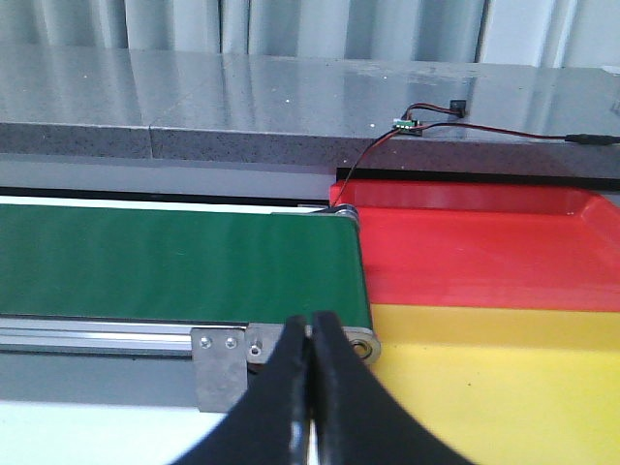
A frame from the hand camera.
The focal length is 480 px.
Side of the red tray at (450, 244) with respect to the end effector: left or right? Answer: right
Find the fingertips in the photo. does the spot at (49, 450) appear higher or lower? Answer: lower
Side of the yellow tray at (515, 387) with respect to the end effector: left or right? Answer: right
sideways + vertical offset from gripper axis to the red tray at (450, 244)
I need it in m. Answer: right 0.15 meters and down 0.14 meters
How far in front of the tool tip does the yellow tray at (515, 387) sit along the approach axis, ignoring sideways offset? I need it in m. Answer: roughly 0.18 meters
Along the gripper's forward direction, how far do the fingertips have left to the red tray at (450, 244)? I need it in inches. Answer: roughly 15 inches
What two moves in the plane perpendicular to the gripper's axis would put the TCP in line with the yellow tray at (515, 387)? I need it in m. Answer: right 0.14 meters and down 0.16 meters
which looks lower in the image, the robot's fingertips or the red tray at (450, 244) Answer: the robot's fingertips
